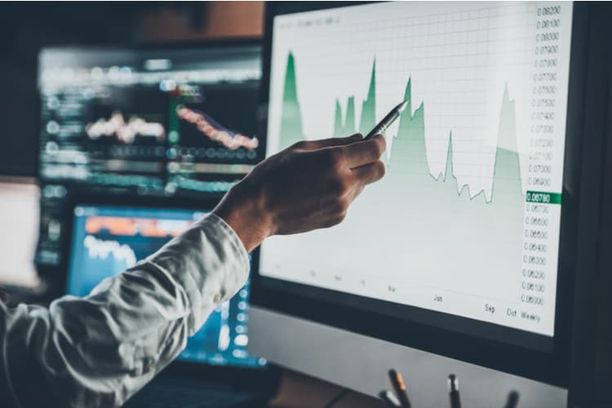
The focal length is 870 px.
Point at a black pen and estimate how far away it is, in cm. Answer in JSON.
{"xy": [388, 120], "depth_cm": 98.5}
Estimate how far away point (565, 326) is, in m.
0.865
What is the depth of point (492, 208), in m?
0.923
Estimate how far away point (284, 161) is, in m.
0.942
